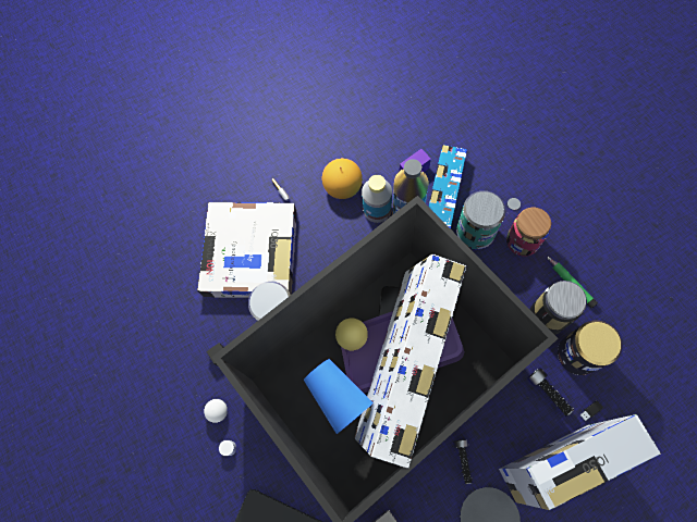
Question: Looking at this photo, what's the depth of the ball seen at (216, 410) (cm)? Use a full sentence.
Answer: The estimated depth of the ball seen at (216, 410) from the camera is 99.5 cm.

Question: Let me know the depth of the box seen at (447, 183). (in cm) Use a full sentence.
Answer: From where the picture was taken, the box seen at (447, 183) is about 112.1 cm away.

Question: In this picture, how far from the camera is the bottle seen at (410, 185) (cm)? Use a full sentence.
Answer: The z-distance from the camera to the bottle seen at (410, 185) is 99.4 cm.

